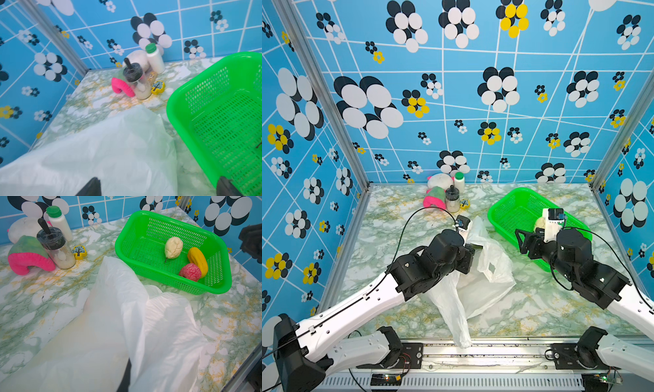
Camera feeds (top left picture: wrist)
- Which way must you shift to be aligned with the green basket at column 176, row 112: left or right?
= right
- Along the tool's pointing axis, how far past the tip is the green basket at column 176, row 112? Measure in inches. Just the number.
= 10.4
